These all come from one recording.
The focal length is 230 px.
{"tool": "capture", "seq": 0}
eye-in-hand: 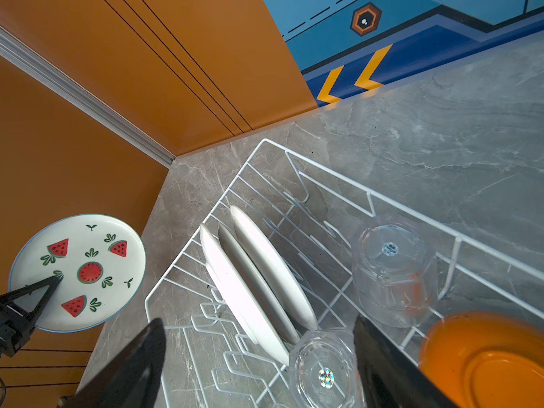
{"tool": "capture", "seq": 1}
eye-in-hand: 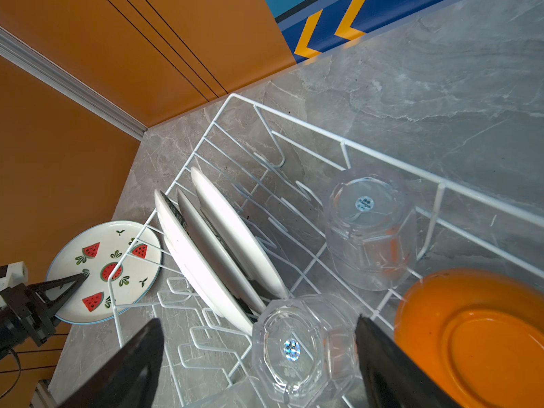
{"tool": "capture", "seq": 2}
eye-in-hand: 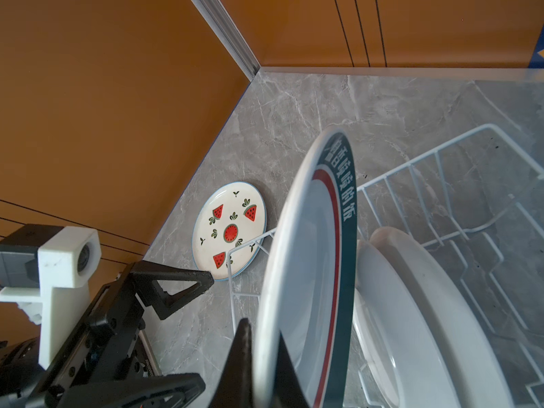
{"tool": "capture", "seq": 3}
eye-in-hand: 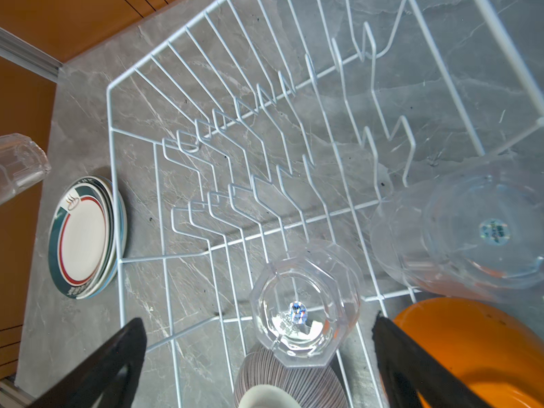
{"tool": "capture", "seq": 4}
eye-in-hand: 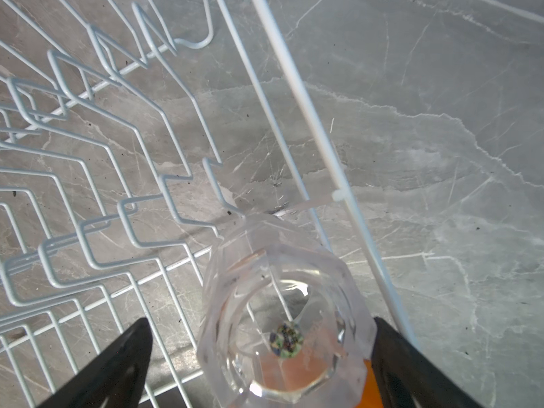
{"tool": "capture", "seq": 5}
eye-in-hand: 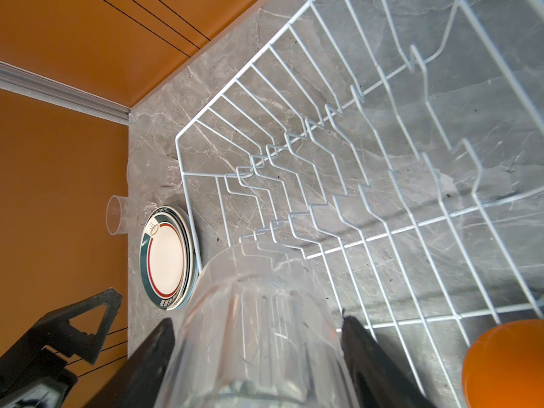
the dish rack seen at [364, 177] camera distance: 28.3cm
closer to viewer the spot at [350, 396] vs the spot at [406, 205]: the spot at [350, 396]
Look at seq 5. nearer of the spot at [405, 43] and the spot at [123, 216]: the spot at [405, 43]
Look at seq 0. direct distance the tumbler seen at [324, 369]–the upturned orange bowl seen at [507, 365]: 12.7cm
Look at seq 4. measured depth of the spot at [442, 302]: 19.9cm
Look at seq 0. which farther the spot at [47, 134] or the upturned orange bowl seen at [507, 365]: the spot at [47, 134]
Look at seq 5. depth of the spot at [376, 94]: 28.2cm
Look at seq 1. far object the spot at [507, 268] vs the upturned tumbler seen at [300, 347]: the spot at [507, 268]
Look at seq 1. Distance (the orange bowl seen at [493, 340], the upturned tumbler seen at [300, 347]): 11.8cm
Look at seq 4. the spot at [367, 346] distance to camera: 9.3cm
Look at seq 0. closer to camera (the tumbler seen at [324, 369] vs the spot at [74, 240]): the tumbler seen at [324, 369]
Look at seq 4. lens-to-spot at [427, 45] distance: 19.1cm
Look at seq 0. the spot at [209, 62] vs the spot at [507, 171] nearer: the spot at [507, 171]
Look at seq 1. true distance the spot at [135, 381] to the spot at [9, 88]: 84.3cm
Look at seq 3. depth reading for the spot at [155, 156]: 37.2cm
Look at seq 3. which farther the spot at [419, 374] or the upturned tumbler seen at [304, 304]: the upturned tumbler seen at [304, 304]
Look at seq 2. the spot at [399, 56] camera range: 44.8cm
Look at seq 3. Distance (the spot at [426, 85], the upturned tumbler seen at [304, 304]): 24.1cm
